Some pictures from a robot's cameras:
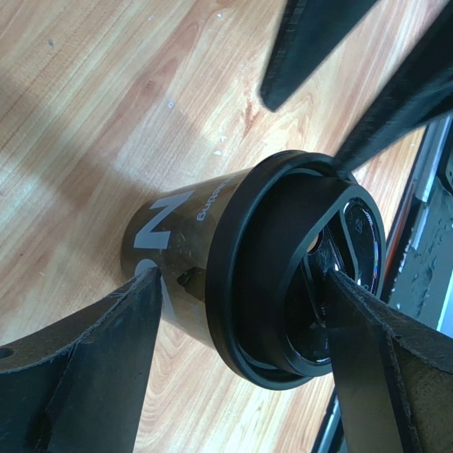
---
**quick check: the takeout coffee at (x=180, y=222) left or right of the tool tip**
left

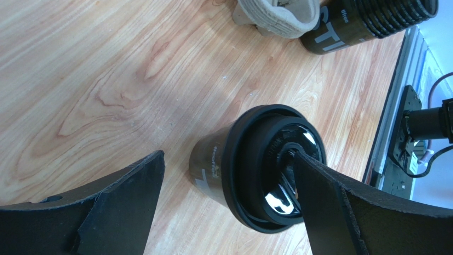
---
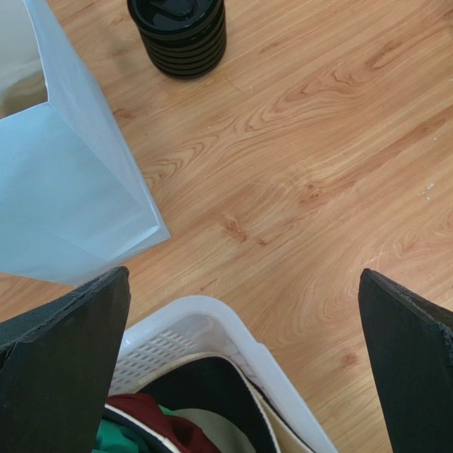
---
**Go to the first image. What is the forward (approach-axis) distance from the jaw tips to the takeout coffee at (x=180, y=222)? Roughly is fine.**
2 cm

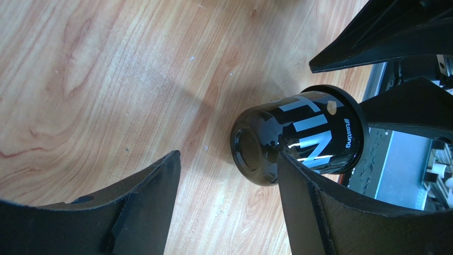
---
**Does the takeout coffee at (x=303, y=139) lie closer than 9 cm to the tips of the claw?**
yes

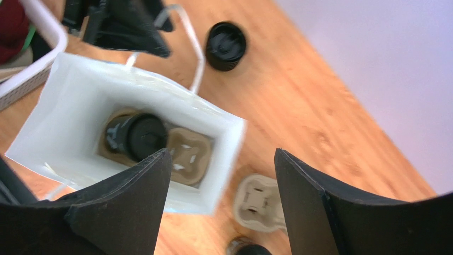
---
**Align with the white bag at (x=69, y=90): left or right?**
left

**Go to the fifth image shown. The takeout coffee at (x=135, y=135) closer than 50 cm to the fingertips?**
yes

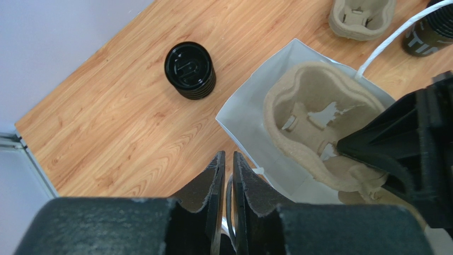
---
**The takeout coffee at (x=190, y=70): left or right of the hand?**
left

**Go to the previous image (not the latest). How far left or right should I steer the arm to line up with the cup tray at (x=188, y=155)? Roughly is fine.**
8 cm left

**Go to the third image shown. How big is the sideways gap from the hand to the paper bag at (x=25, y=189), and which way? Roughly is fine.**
11 cm left

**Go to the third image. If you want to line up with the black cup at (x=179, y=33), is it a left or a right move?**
left

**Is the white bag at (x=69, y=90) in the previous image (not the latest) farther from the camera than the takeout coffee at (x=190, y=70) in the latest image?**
no

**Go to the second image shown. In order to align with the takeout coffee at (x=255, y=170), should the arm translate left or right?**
right

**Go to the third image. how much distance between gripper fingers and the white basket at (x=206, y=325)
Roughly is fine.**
19 cm

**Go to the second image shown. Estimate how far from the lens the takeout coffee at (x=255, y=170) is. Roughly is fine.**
14 cm

